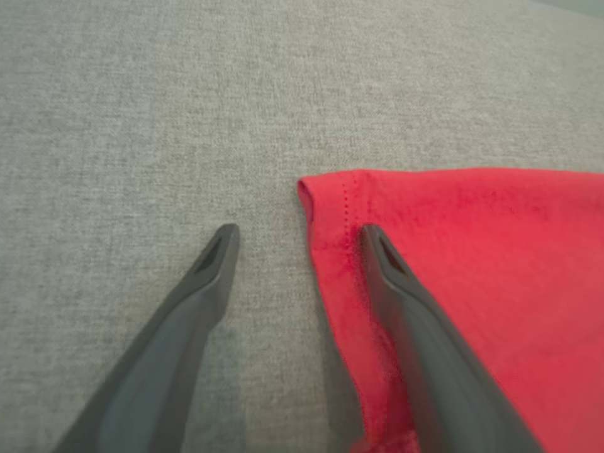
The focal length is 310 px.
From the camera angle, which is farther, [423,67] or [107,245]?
[423,67]

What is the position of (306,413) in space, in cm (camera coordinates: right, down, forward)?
(0.1, 5.1, 8.5)

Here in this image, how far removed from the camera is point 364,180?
107 millimetres

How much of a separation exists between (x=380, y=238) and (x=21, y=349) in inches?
4.09

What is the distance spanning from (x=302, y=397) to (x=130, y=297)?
56 millimetres

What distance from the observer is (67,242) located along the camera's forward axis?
85 millimetres

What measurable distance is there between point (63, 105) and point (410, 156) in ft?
0.425

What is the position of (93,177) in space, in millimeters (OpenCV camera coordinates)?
(-67, -16, 93)

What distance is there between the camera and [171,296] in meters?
0.073

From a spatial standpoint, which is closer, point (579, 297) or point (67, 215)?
point (67, 215)

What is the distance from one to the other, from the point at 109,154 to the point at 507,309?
0.142 m

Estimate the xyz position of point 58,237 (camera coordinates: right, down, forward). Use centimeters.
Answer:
(-7.2, 0.3, 8.5)

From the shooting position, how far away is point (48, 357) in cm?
7.5

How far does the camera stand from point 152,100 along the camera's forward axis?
4.22 inches

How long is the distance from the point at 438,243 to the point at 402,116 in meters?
0.056

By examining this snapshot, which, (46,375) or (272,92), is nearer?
(46,375)

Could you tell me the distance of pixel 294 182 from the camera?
0.353 ft

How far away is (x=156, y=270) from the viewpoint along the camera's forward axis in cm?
8.8

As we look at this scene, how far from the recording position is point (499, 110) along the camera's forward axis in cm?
14.6

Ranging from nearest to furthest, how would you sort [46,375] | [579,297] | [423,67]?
1. [46,375]
2. [579,297]
3. [423,67]

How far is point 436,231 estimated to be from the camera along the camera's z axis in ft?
0.366

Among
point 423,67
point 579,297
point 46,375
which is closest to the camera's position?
point 46,375
